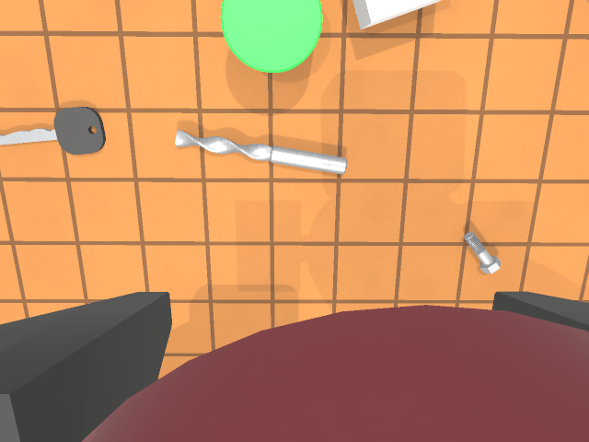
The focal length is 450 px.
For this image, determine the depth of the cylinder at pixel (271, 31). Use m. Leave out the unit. 0.177
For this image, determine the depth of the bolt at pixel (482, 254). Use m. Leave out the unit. 0.246
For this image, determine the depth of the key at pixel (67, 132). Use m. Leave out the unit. 0.229
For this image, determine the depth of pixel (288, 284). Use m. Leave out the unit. 0.259
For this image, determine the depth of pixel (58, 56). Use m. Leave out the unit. 0.221
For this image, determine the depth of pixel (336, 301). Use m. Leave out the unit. 0.263
